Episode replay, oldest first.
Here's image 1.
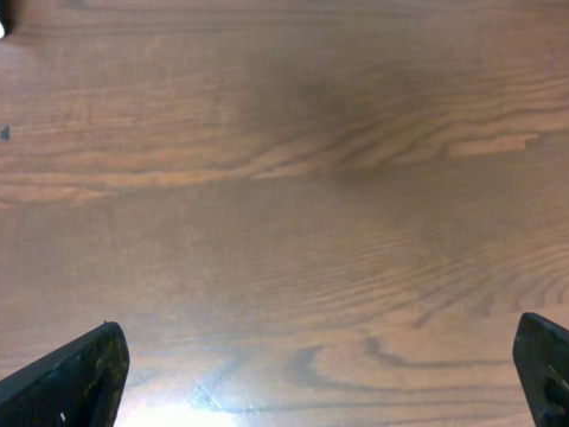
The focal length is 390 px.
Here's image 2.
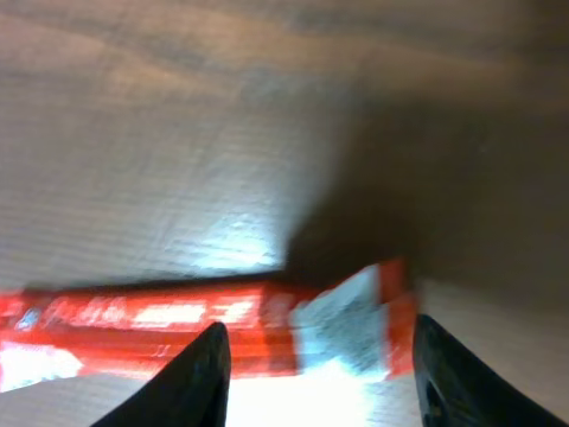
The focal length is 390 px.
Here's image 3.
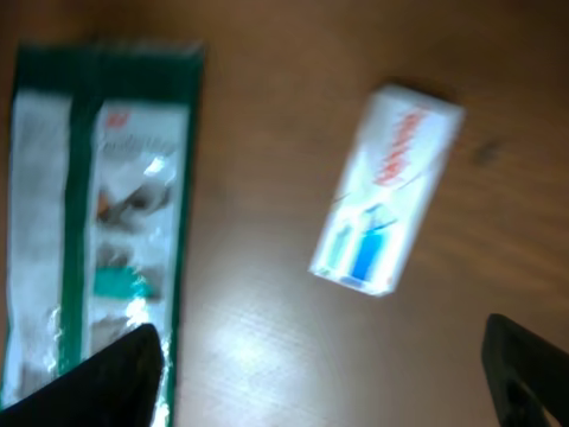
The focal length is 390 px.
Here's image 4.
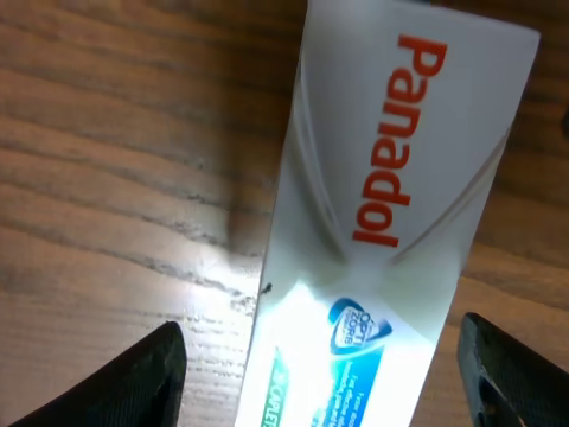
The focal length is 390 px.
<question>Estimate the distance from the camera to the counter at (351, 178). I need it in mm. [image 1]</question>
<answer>417</answer>
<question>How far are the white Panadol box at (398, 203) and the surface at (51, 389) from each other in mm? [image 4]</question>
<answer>140</answer>
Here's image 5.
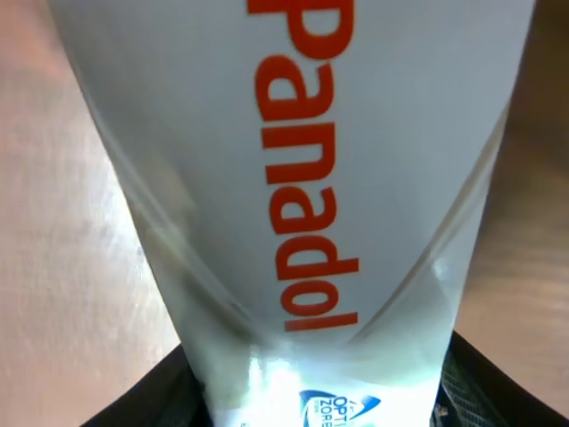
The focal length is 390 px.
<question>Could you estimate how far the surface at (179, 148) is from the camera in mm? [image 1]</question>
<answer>423</answer>
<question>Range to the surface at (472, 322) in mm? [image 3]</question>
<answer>257</answer>
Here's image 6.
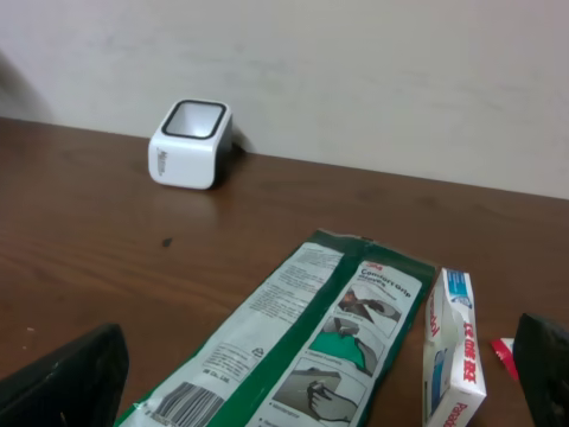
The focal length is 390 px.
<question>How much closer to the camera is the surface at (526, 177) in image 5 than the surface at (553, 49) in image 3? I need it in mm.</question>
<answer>154</answer>
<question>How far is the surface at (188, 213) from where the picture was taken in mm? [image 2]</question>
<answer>126</answer>
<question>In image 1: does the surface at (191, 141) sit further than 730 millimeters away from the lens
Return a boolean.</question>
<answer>false</answer>
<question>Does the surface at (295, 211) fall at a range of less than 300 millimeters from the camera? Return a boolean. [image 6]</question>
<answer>false</answer>
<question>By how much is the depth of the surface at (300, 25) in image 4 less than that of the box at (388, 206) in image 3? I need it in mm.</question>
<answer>134</answer>
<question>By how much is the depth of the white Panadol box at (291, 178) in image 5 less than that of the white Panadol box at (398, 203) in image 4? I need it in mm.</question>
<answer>33</answer>
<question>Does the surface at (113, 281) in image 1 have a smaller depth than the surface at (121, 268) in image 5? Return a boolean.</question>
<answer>false</answer>
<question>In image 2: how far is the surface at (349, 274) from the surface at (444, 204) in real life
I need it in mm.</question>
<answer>35</answer>
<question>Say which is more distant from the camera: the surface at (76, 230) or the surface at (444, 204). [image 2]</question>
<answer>surface at (76, 230)</answer>
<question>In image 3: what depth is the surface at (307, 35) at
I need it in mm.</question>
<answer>257</answer>
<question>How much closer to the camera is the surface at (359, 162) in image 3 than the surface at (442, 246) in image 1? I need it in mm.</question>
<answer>163</answer>
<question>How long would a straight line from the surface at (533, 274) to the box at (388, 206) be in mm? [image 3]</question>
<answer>114</answer>
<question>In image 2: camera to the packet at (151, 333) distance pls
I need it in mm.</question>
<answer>131</answer>
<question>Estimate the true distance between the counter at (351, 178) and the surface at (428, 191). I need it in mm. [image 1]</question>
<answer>87</answer>
